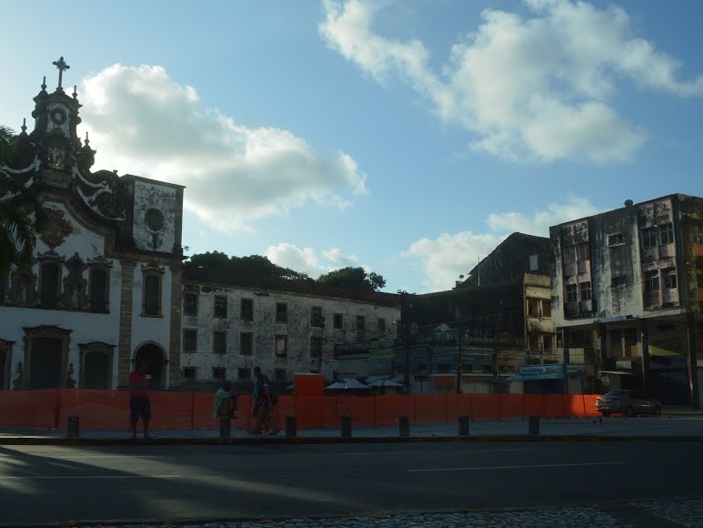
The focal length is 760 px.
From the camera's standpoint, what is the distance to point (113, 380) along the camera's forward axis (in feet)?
138

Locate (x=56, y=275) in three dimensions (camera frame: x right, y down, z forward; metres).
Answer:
(-16.32, 0.63, 41.39)

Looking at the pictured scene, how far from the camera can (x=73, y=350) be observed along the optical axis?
134 feet

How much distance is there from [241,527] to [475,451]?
10499 mm

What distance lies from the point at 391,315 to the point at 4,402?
43802 mm

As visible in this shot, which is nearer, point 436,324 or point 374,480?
point 374,480

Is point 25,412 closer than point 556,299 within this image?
Yes

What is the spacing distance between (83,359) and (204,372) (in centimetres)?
1214

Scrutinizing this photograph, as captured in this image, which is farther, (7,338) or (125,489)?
(7,338)

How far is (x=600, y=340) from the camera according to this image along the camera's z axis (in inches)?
2194

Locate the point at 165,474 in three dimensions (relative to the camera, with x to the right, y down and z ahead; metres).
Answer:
(-2.51, 2.85, 10.12)

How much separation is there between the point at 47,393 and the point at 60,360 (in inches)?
749

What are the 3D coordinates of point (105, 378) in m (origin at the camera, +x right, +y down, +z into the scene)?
(-13.82, 6.42, 42.05)

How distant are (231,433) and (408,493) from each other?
14270 millimetres

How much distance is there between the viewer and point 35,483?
8811mm

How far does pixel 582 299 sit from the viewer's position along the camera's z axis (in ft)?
184

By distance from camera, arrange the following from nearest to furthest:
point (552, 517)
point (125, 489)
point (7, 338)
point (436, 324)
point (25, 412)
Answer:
point (552, 517) → point (125, 489) → point (25, 412) → point (7, 338) → point (436, 324)

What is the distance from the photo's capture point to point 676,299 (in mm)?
49533

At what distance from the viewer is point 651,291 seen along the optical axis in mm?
51578

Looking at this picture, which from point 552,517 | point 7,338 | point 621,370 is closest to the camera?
point 552,517

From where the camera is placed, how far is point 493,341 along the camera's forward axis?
54578 mm

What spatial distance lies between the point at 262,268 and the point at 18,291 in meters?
40.2

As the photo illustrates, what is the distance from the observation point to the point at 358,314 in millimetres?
62025
